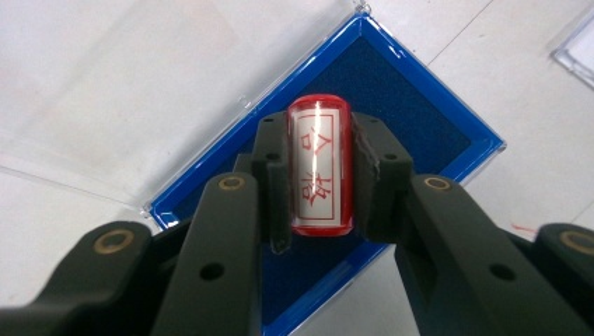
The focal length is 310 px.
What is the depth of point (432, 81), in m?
0.126
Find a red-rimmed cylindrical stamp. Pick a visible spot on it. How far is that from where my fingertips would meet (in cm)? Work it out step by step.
Where the fingertips would meet: pixel (310, 154), depth ~ 10.8 cm
Red-rimmed cylindrical stamp: pixel (318, 114), depth ~ 10.3 cm
Forward = object depth - fingertip depth = 10.3 - 10.8 = -0.5 cm
Right of the fingertips ~ 0.3 cm
Down from the fingertips ~ -1.4 cm
Distance = sqrt(forward**2 + right**2 + down**2) = sqrt((-0.5)**2 + 0.3**2 + (-1.4)**2) = 1.5 cm
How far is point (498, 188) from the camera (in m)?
0.135
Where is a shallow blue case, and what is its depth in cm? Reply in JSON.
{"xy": [359, 67], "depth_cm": 13.3}
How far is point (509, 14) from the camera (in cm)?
14.0
